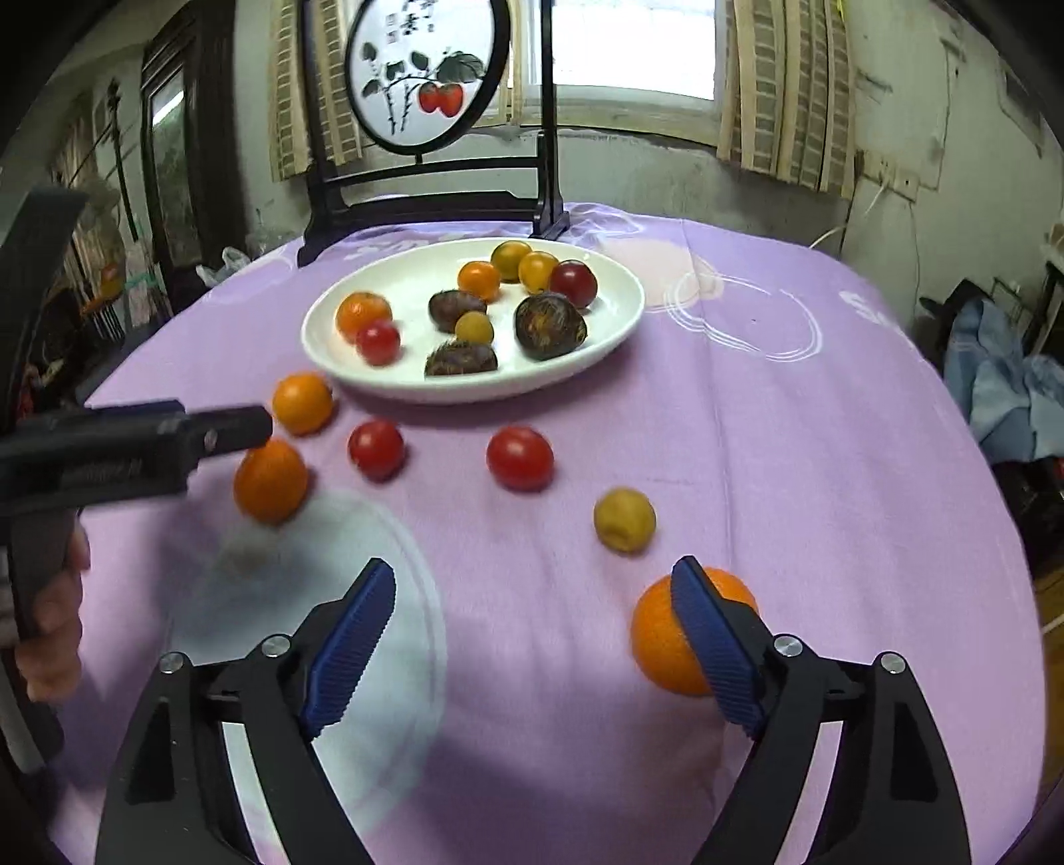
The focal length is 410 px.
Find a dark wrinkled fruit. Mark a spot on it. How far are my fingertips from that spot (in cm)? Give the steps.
Where the fingertips would meet: pixel (537, 566), depth ~ 12.9 cm
Dark wrinkled fruit: pixel (548, 325), depth ~ 24.9 cm
Ahead = object depth - fingertip depth = 24.9 - 12.9 = 12.0 cm
Right of the fingertips ~ 0.8 cm
Down from the fingertips ~ -11.7 cm
Total distance = sqrt(ahead**2 + right**2 + down**2) = sqrt(12.0**2 + 0.8**2 + (-11.7)**2) = 16.8 cm
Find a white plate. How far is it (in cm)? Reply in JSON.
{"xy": [407, 277], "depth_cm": 35.3}
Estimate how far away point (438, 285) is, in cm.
35.1
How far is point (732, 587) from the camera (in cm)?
12.2
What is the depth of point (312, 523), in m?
0.183
